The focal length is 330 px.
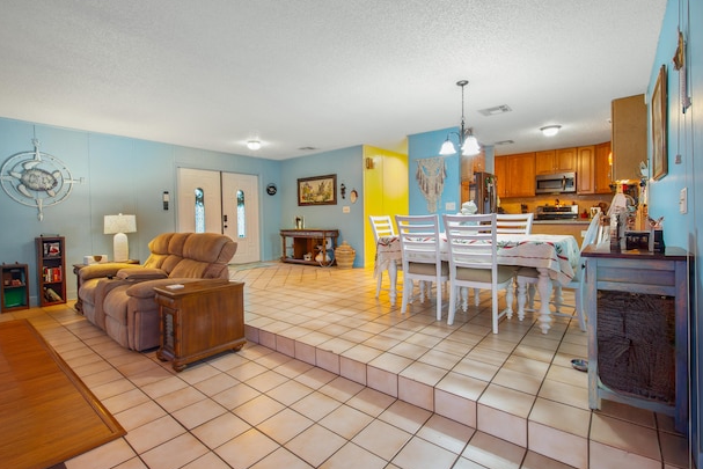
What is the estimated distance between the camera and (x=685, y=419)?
145cm

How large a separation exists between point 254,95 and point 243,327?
2.49 metres

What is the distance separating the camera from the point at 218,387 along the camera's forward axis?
7.27 ft

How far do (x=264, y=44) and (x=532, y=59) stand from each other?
231 cm

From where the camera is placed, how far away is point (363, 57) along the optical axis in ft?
9.38

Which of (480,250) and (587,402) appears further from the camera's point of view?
(480,250)

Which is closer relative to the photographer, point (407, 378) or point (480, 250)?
point (407, 378)

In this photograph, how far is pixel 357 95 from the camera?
377cm

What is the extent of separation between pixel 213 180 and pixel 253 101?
3.21 meters

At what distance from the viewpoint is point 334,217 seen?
690cm

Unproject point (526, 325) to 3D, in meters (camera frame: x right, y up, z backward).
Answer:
(1.51, -0.79, -2.91)

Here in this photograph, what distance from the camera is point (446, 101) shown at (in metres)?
3.98

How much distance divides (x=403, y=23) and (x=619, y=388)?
2547 millimetres

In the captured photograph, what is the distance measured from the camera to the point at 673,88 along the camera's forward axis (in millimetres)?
2007

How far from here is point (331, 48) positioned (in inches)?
106

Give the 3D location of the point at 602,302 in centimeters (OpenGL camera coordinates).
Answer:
(123, -33, -164)

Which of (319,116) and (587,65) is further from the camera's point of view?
(319,116)

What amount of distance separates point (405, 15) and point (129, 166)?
5.08 meters

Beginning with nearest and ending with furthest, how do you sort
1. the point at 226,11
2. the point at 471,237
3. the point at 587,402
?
the point at 587,402 < the point at 226,11 < the point at 471,237

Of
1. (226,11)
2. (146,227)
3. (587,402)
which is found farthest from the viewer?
(146,227)

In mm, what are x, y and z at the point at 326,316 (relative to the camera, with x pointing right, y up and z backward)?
(-249, -792, -3250)

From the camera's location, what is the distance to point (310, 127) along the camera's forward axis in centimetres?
510

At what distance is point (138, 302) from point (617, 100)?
513 cm
